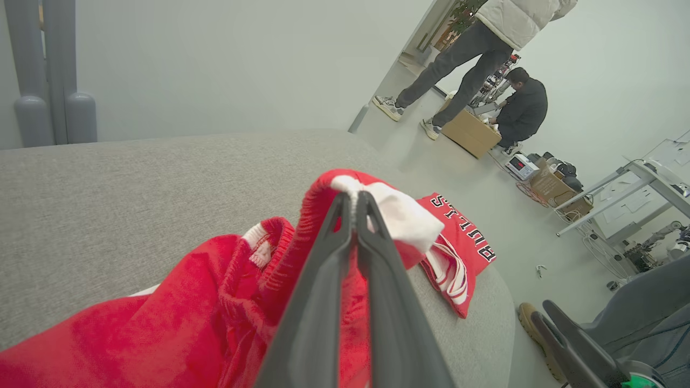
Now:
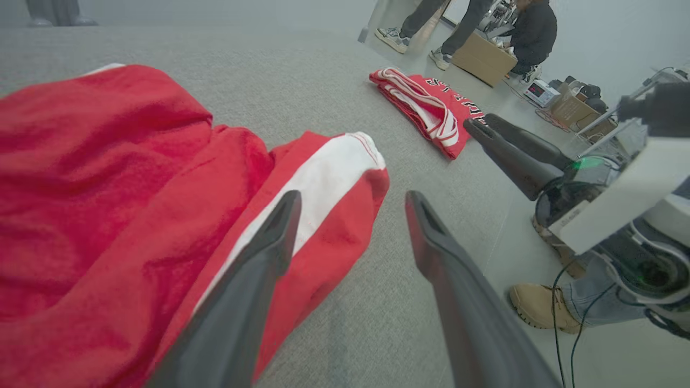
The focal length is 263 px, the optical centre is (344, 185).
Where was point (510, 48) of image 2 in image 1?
[495, 125]
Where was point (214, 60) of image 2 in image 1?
[220, 210]
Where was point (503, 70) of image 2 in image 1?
[488, 144]
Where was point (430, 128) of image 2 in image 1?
[440, 279]
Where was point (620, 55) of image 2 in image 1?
[594, 139]
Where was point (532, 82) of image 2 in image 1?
[514, 155]
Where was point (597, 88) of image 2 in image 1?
[573, 167]
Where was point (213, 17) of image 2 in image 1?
[221, 97]
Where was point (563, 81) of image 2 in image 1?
[541, 155]
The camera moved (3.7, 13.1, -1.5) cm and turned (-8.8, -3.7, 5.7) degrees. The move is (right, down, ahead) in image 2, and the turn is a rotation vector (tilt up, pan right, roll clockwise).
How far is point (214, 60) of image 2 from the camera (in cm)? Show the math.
Same point in image 1: (220, 210)
Lens distortion: small
Without the rotation = (220, 210) rotated by (8.8, 3.7, -5.7) degrees = (242, 180)
Shift in y = 180 − 60 = 120 px
Pixels from centre = 180 − 185 = -5 px
Depth = (focal length × move down − pixels from centre × move ahead) ÷ shift = (263 × 13.1 − (-5) × (-1.5)) ÷ 120 = (3445.3 − 7.5) ÷ 120 = 3437.8 ÷ 120 = 28.6 cm
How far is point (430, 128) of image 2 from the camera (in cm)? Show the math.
Same point in image 1: (440, 279)
Lens distortion: small
Without the rotation = (440, 279) rotated by (8.8, 3.7, -5.7) degrees = (462, 227)
Shift in y = 227 − 128 = 99 px
Pixels from centre = 227 − 185 = 42 px
Depth = (focal length × move down − pixels from centre × move ahead) ÷ shift = (263 × 13.1 − 42 × (-1.5)) ÷ 99 = (3445.3 − (-63)) ÷ 99 = 3508.3 ÷ 99 = 35.4 cm
